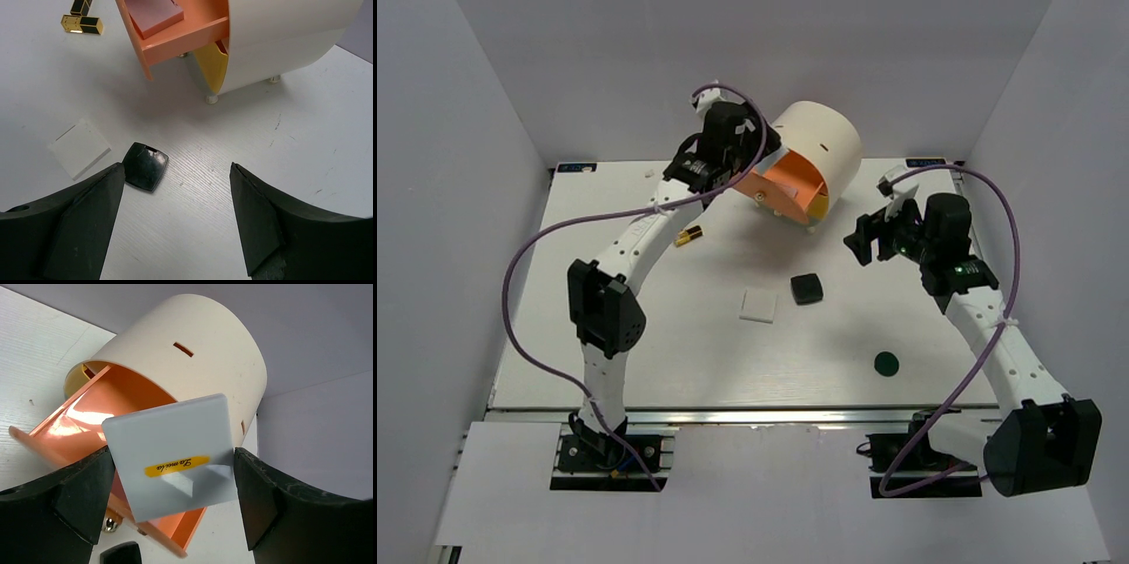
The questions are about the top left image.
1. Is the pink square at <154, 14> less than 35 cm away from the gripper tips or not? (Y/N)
Y.
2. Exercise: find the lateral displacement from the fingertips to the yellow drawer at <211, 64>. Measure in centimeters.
3.6 cm right, roughly.
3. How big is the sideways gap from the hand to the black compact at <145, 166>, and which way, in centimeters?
From here, 5.9 cm left.
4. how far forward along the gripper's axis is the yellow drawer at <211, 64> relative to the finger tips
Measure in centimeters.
Close to 17.5 cm.
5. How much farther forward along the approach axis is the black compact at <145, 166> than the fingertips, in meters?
It's 0.119 m.
